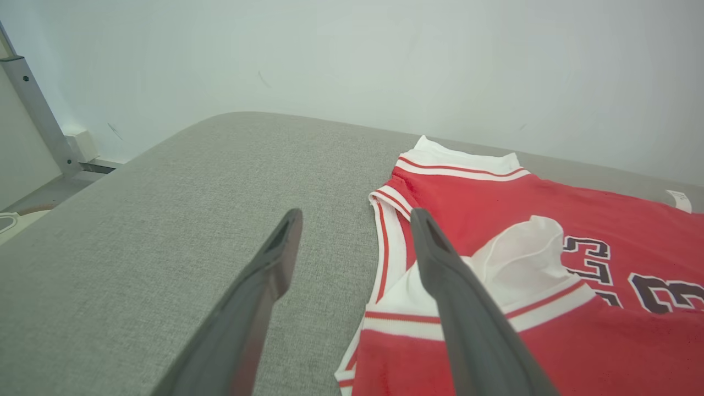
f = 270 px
How much is the distance from the spot at (361, 131) to the spot at (223, 42)? Use millimetres. Digits only. -> 414
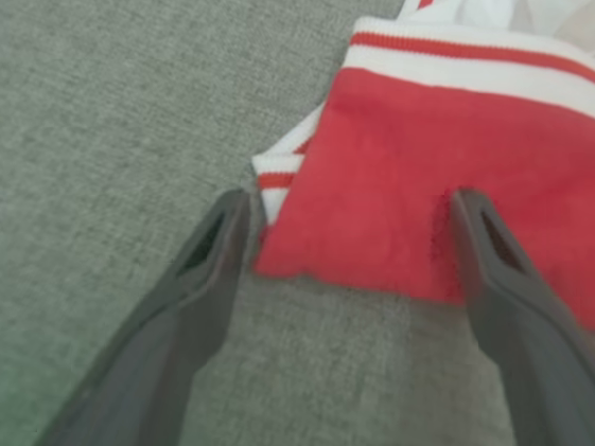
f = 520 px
How much is the distance from the spot at (27, 303) to the spot at (192, 298)? Use millimetres. Digits only. -> 31
